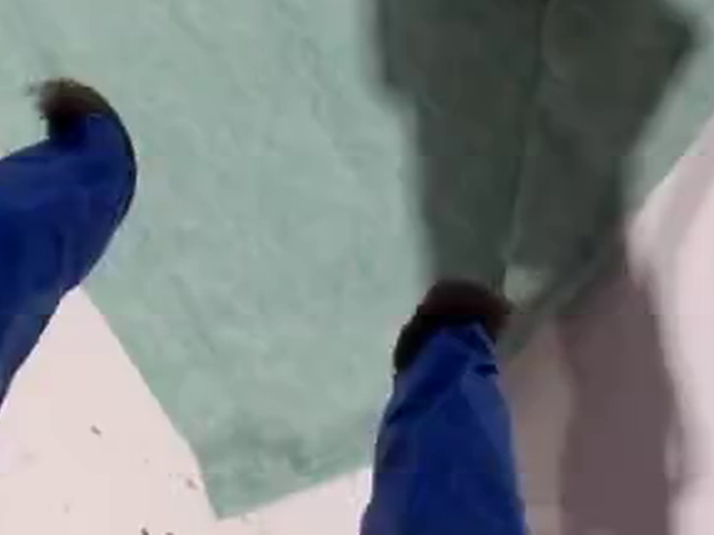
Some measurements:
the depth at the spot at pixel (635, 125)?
26.2cm or so.
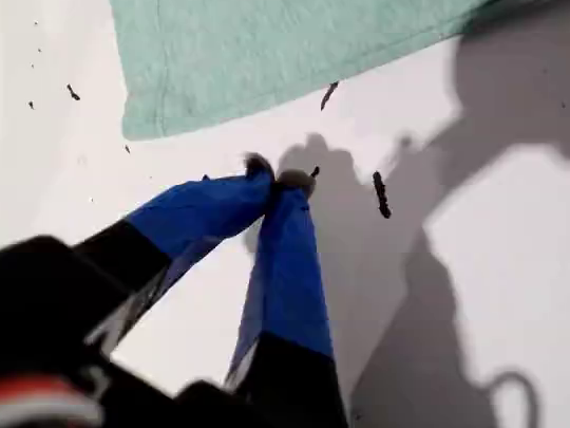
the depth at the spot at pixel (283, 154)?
16.7cm or so.
